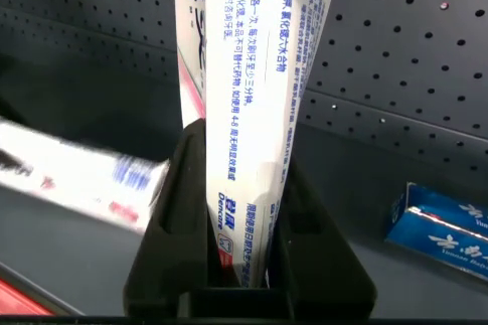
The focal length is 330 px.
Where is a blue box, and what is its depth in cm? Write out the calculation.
Position in the image: (465, 229)
Opposite edges: (457, 267), (481, 208)
Span in the image = sqrt((481 - 457)**2 + (267 - 208)**2) = 64 px
Physical span ~ 5.6 cm
Depth = focal length * physical span / span in the image = 330 * 5.6 / 64 = 28.9 cm
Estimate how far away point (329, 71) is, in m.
0.36
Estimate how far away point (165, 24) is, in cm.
40.7
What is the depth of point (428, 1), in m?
0.29
